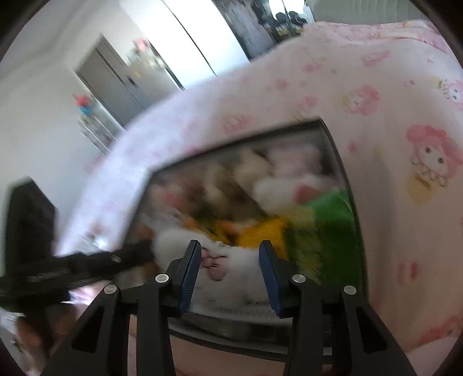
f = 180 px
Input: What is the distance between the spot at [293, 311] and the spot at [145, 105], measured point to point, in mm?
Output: 2895
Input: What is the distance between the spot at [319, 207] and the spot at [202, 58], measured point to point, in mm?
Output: 1933
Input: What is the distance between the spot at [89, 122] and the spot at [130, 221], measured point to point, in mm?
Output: 2757
